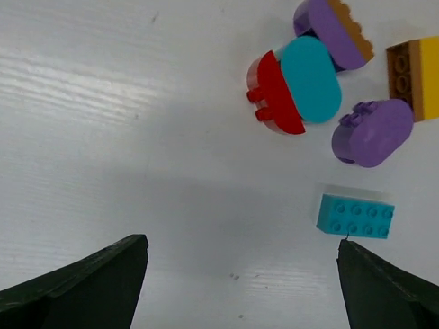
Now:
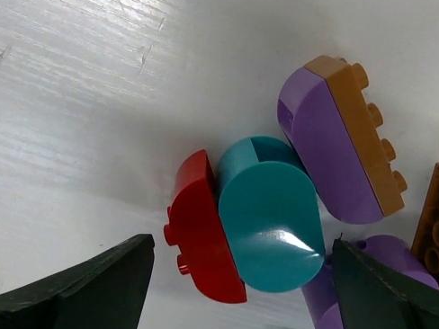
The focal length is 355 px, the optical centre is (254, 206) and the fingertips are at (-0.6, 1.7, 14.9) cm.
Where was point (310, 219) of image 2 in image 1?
[329, 70]
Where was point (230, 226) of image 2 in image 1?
[289, 78]
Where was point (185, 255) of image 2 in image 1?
[268, 103]
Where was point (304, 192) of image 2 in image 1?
[323, 53]
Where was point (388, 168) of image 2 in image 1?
[361, 37]
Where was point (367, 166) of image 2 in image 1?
[351, 35]
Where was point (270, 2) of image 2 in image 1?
out of view
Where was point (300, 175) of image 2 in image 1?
[319, 43]
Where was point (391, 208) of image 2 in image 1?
[368, 57]
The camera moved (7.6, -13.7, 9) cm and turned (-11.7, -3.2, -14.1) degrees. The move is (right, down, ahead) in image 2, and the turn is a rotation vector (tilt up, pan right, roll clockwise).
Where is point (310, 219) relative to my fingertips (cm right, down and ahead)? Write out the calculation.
In image 1: (329, 70)
Lens distortion: small
Corrected for the turn = (329, 70) rotated by (11.7, 3.2, 14.1) degrees = (403, 5)
Shift in y = 5 - 219 = -214 px
Pixels from centre = 5 - 206 = -201 px
Depth = (focal length * move down - pixels from centre * move ahead) / shift = (355 * (-13.7) - (-201) * 9) / (-214) = (-4863.5 - (-1809)) / (-214) = -3054.5 / (-214) = 14.3 cm
Right of the camera = (x - centre x) * depth / focal length = (310 - 254) * 14.3 / 355 = 2.3 cm
Down from the camera = (y - centre y) * depth / focal length = (219 - 206) * 14.3 / 355 = 0.5 cm
From the fingertips = (right, down, depth) - fingertips = (2.3, 0.5, 14.3) - (-0.6, 1.7, 14.9) = (2.9, -1.2, -0.6) cm
Between the fingers? maybe
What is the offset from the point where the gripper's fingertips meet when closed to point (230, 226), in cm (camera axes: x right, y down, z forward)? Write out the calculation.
In image 1: (289, 78)
Lens distortion: small
Corrected for the turn = (289, 78) rotated by (11.7, 3.2, 14.1) degrees = (357, 4)
Shift in y = 4 - 226 = -222 px
Pixels from centre = 4 - 206 = -202 px
Depth = (focal length * move down - pixels from centre * move ahead) / shift = (355 * (-13.7) - (-202) * 9) / (-222) = (-4863.5 - (-1818)) / (-222) = -3045.5 / (-222) = 13.7 cm
Right of the camera = (x - centre x) * depth / focal length = (230 - 254) * 13.7 / 355 = -0.9 cm
Down from the camera = (y - centre y) * depth / focal length = (226 - 206) * 13.7 / 355 = 0.8 cm
From the fingertips = (right, down, depth) - fingertips = (-0.9, 0.8, 13.7) - (-0.6, 1.7, 14.9) = (-0.3, -0.9, -1.2) cm
Between the fingers? maybe
